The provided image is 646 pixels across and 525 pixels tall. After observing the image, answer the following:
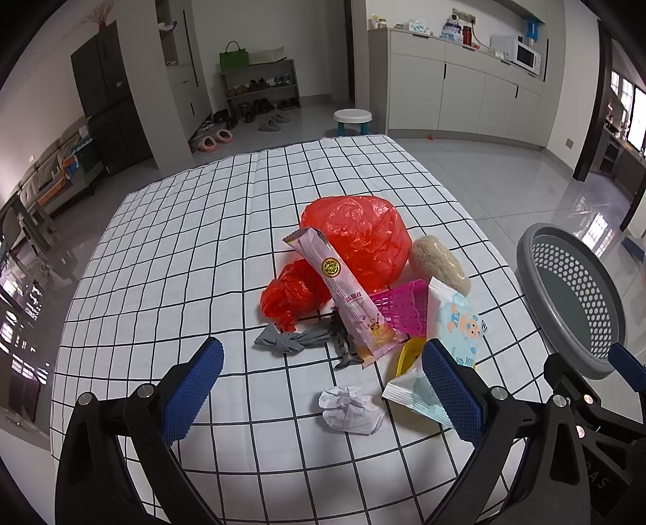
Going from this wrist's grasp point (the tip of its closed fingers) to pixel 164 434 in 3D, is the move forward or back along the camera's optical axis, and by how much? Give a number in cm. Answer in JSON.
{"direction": "back", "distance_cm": 8.0}

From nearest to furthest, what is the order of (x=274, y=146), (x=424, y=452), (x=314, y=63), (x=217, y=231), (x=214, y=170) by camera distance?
1. (x=424, y=452)
2. (x=217, y=231)
3. (x=214, y=170)
4. (x=274, y=146)
5. (x=314, y=63)

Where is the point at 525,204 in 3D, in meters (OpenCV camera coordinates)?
(1.181, -0.386, 1.051)

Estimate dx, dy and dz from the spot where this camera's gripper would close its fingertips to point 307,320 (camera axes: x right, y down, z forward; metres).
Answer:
(-0.015, 0.014, 0.108)

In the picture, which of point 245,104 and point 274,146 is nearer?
point 274,146

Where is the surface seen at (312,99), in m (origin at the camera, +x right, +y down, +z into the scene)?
(-0.129, -1.996, 2.384)

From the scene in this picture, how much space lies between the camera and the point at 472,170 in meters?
1.26

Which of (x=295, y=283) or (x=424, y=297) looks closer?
(x=424, y=297)

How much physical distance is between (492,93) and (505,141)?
0.54 meters

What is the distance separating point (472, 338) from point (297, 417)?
0.15 metres

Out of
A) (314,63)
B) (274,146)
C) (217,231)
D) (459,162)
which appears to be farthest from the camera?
(314,63)

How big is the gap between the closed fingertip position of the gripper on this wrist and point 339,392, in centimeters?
7.5

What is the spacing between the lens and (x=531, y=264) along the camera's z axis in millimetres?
226

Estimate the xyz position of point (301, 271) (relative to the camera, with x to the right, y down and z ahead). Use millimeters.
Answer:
(-19, 1, 219)

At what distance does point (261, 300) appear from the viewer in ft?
0.75

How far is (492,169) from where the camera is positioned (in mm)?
1291

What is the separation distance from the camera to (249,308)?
250 mm

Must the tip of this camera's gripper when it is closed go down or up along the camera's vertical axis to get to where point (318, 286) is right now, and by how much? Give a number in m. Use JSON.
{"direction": "up", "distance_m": 0.021}

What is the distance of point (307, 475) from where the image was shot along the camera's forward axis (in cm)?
14.6

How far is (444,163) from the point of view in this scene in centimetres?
131.5

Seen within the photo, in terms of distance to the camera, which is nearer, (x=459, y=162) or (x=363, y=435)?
(x=363, y=435)

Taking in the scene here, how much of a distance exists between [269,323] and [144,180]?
7.253 ft

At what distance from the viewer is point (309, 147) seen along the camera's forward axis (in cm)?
48.6

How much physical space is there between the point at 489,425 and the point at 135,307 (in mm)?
364

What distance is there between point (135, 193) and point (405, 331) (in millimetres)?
658

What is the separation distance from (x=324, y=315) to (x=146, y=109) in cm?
209.5

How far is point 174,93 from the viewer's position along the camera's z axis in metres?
1.26
